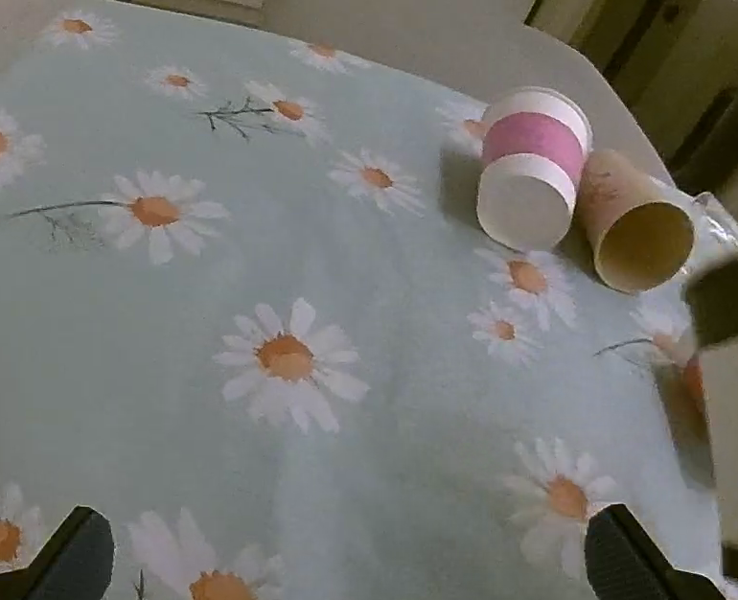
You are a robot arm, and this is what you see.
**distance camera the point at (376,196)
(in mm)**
327 millimetres

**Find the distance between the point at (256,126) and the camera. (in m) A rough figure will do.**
0.33 metres

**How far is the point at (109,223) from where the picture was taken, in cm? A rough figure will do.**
25 centimetres

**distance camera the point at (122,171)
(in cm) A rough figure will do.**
27 centimetres

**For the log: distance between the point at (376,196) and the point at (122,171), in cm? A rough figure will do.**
14 centimetres

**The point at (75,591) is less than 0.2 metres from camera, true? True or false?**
True

